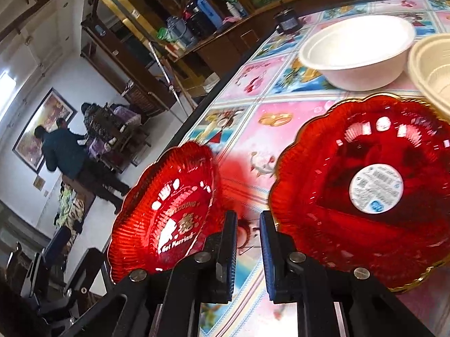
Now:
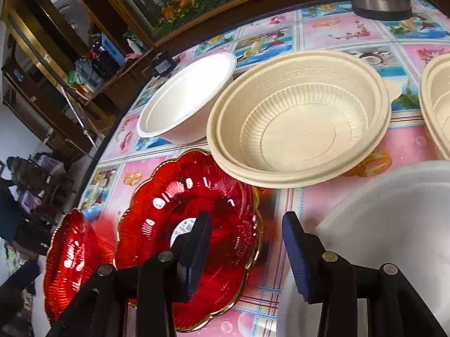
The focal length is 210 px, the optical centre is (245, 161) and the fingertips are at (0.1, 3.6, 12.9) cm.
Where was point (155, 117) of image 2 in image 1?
[316, 57]
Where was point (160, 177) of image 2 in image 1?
[339, 115]
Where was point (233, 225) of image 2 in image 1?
[430, 176]
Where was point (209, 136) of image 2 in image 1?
[415, 79]
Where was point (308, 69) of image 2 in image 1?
out of view
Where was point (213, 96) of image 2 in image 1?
[408, 45]
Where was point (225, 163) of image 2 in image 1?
[444, 108]
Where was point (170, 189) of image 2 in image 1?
[351, 130]
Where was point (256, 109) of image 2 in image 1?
[433, 73]
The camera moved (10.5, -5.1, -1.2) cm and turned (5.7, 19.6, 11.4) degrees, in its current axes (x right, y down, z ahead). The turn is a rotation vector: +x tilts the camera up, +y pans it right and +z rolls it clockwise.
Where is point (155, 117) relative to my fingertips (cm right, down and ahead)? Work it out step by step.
In image 1: (316, 57)
Lens distortion: too large to triangulate
Depth by eye: about 27.2 cm
Right of the camera: about -12.7 cm
Down from the camera: about -6.3 cm
Offset = (right, down, depth) - fingertips = (-12.7, -6.3, 27.2) - (0.1, 3.6, 12.9) = (-12.8, -9.9, 14.3) cm
Would the fingertips close on that exact spot? no
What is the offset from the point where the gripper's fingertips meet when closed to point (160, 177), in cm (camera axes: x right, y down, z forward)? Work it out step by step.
In image 1: (339, 115)
Lens distortion: too large to triangulate
Depth by eye: about 21.0 cm
Right of the camera: about -9.0 cm
Down from the camera: about 1.7 cm
Offset = (right, down, depth) - fingertips = (-9.0, 1.7, 21.0) - (0.1, 3.6, 12.9) = (-9.1, -1.9, 8.1) cm
Would the fingertips close on that exact spot? no
